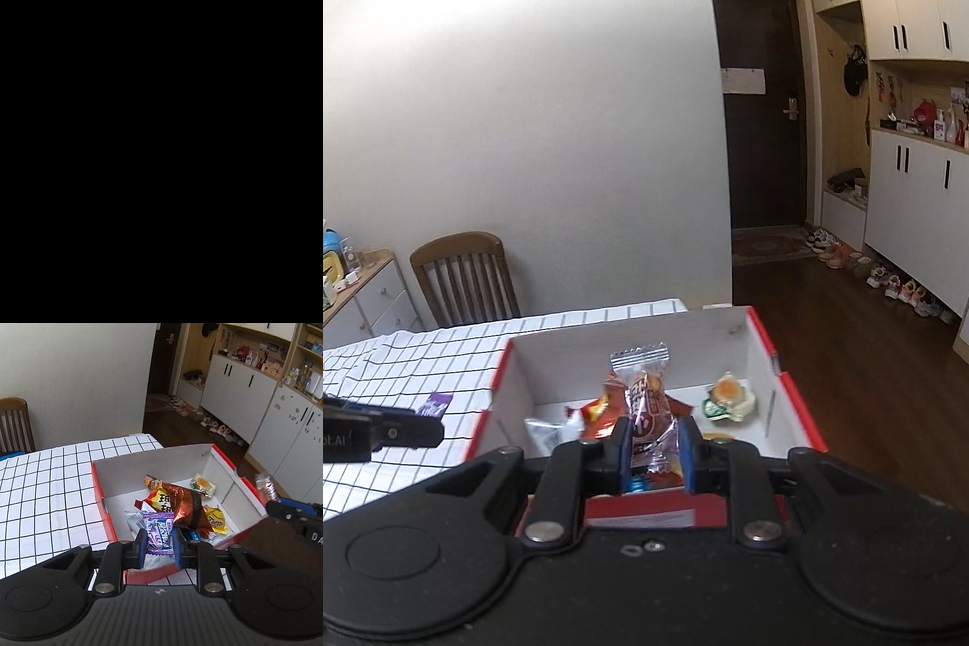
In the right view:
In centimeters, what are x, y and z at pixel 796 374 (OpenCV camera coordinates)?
(64.9, 21.8, 149.3)

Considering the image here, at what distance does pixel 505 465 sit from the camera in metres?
0.08

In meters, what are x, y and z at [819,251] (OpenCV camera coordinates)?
(1.235, -0.526, 2.416)

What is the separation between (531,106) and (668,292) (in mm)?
834

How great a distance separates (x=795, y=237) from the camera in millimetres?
2680

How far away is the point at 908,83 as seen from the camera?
1517 millimetres

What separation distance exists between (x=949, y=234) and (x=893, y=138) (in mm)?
667

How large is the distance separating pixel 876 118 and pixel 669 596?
253.9 cm

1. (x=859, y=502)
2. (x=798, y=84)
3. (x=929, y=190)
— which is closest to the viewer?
(x=859, y=502)

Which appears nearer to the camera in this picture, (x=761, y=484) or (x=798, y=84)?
(x=761, y=484)

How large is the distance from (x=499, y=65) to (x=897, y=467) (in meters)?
1.89

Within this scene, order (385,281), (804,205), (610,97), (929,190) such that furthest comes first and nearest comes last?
(804,205) > (929,190) > (385,281) > (610,97)

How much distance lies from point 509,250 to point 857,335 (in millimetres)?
1637

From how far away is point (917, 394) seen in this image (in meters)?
1.25

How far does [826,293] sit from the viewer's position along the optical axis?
6.587 feet

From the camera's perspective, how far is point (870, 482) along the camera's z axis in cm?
6.8

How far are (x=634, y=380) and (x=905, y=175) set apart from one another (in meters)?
2.17

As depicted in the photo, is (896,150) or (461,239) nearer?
(461,239)

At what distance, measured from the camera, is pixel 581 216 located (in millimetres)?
1214

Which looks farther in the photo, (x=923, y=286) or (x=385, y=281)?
(x=923, y=286)

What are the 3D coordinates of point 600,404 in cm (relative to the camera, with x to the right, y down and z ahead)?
(-4.7, 8.1, 36.5)

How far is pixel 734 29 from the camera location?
2034mm

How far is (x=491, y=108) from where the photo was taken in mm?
980
